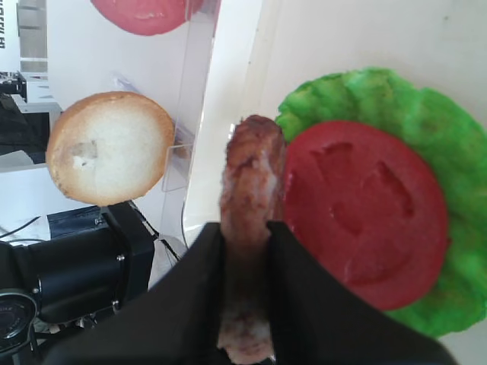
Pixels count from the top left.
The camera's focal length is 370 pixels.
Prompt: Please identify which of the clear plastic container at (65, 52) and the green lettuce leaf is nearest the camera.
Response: green lettuce leaf

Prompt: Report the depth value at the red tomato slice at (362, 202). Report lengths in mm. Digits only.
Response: 151

